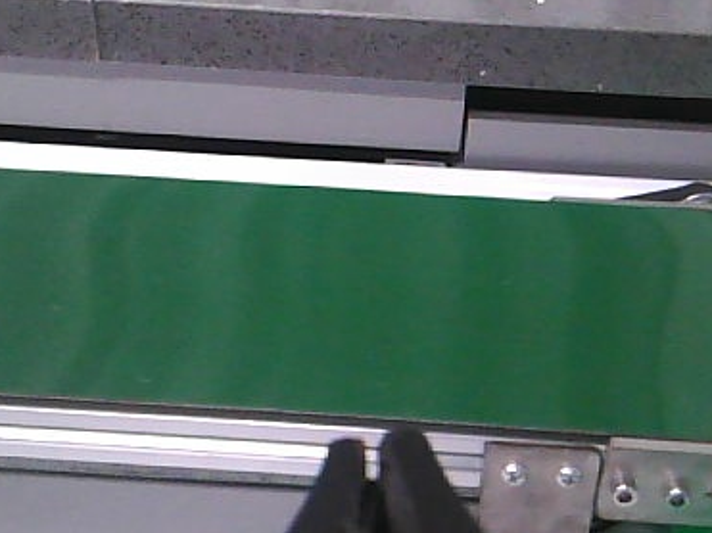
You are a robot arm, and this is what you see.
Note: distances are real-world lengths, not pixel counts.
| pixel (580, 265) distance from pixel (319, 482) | 27.4 centimetres. |
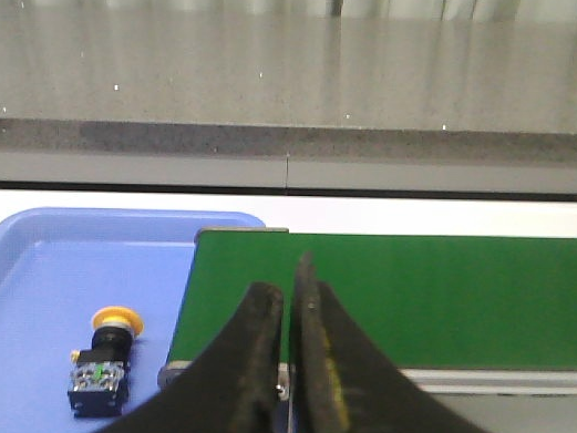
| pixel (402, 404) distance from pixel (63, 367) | 41.4 centimetres. |
